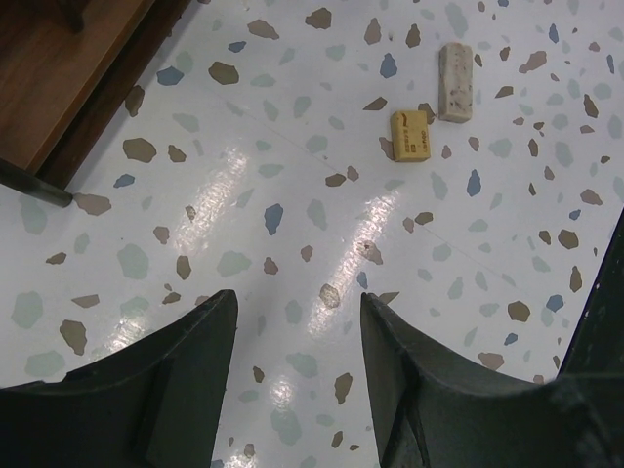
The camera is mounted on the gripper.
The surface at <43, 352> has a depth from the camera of 20.6 centimeters.
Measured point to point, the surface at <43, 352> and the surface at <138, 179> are 10.7 centimeters apart.
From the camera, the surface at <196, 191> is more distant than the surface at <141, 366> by 15.3 centimeters.
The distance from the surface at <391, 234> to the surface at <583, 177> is 17.0 centimeters.
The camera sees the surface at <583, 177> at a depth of 29.2 centimeters.
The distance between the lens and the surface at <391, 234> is 25.4 centimeters.
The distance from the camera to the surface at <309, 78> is 25.3 centimeters.
